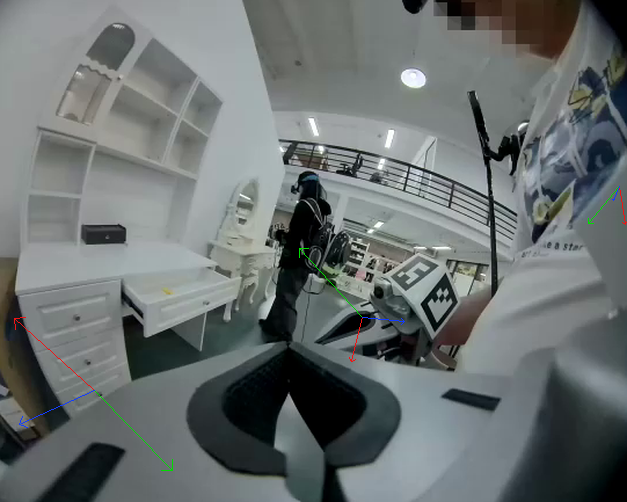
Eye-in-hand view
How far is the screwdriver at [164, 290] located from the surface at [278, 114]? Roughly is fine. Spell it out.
five hundred eighty-three centimetres
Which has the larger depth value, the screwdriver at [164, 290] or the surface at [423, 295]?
the screwdriver at [164, 290]
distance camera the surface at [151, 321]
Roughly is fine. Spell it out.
forty centimetres
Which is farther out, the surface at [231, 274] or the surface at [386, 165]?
the surface at [386, 165]
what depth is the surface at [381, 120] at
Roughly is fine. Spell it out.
four hundred six centimetres
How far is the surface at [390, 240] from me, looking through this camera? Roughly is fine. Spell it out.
five hundred ninety-three centimetres
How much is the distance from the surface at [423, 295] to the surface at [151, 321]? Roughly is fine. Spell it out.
seventy-one centimetres
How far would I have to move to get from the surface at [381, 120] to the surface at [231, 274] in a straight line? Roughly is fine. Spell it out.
five hundred twenty-four centimetres
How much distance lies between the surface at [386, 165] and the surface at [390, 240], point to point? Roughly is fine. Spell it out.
two hundred sixty-five centimetres
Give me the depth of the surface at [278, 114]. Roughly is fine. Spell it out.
four hundred fifty centimetres
